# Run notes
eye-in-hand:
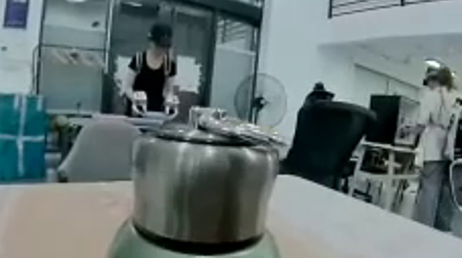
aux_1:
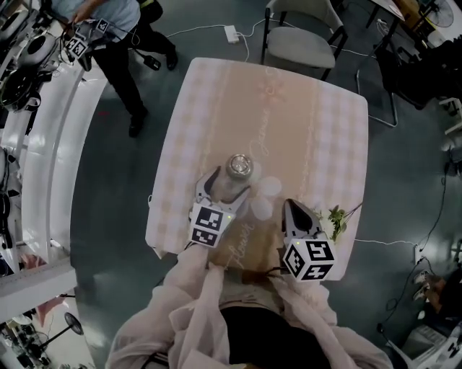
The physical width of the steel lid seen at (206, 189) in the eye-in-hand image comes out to 4 centimetres.
